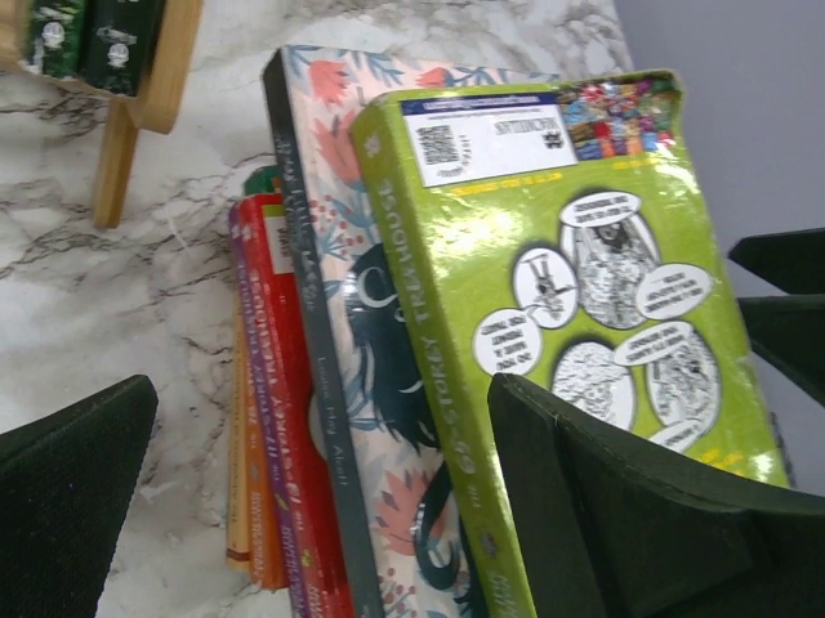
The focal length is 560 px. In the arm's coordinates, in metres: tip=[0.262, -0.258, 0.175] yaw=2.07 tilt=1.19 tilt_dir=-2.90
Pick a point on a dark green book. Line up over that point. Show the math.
Dark green book: pixel (116, 28)
Where the gripper would land: (156, 416)
Offset right in the picture ~ -0.057 m
Offset up in the picture ~ 0.100 m
Picture right, in the arm's axes = (cos(yaw), sin(yaw)) = (cos(2.07), sin(2.07)) = (-0.479, 0.878)
Picture up, in the arm's axes = (-sin(yaw), cos(yaw)) = (-0.878, -0.479)
Move = offset right * picture right + offset up * picture up = -0.057 * (-0.479, 0.878) + 0.100 * (-0.878, -0.479) = (-0.060, -0.098) m
New position = tip + move = (0.262, -0.258) + (-0.060, -0.098) = (0.202, -0.356) m
Distance to move = sqrt((-0.060)**2 + (-0.098)**2) = 0.115 m
Lined up before moving (within 0.02 m)? 0.115 >= 0.02, so no
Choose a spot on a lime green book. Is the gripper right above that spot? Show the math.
Lime green book: pixel (538, 200)
Where the gripper would land: (156, 416)
Offset right in the picture ~ 0.073 m
Offset up in the picture ~ 0.065 m
Picture right, in the arm's axes = (cos(yaw), sin(yaw)) = (cos(2.07), sin(2.07)) = (-0.479, 0.878)
Picture up, in the arm's axes = (-sin(yaw), cos(yaw)) = (-0.878, -0.479)
Move = offset right * picture right + offset up * picture up = 0.073 * (-0.479, 0.878) + 0.065 * (-0.878, -0.479) = (-0.092, 0.033) m
New position = tip + move = (0.262, -0.258) + (-0.092, 0.033) = (0.170, -0.225) m
Distance to move = sqrt((-0.092)**2 + 0.033**2) = 0.098 m
Lined up (within 0.02 m)? 0.098 >= 0.02, so no
